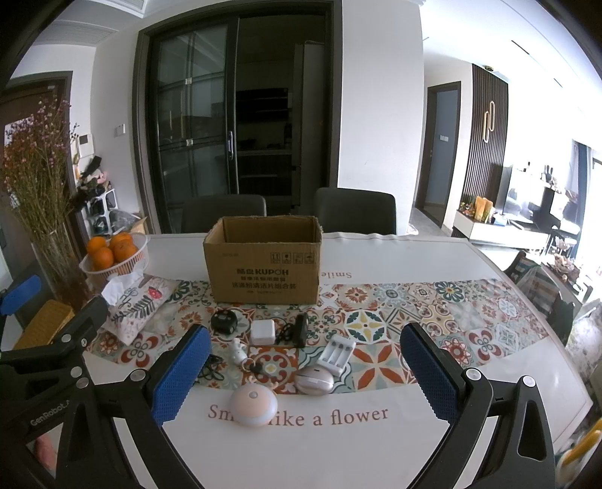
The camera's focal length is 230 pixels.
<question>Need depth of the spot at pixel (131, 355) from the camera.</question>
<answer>approximately 0.3 metres</answer>
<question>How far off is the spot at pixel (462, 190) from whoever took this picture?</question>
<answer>approximately 2.3 metres</answer>
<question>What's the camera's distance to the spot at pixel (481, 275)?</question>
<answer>approximately 0.6 metres</answer>
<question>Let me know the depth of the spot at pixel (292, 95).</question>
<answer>approximately 1.4 metres</answer>
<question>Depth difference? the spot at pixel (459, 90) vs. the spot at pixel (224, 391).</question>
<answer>approximately 1.5 metres</answer>
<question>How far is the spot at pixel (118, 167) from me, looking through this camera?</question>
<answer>approximately 1.4 metres</answer>
